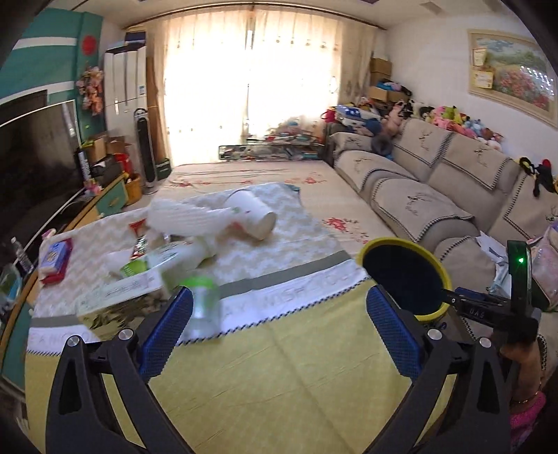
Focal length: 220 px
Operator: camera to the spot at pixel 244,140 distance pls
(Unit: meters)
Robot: Roughly 2.734 meters from the viewpoint.
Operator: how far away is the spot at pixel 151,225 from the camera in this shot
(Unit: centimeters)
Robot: Maybe 33.5 centimeters.
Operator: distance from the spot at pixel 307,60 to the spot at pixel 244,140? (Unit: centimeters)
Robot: Around 145.6 centimeters.
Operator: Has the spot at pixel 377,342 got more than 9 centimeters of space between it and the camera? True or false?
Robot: true
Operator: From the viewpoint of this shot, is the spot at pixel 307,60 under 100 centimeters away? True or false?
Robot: false
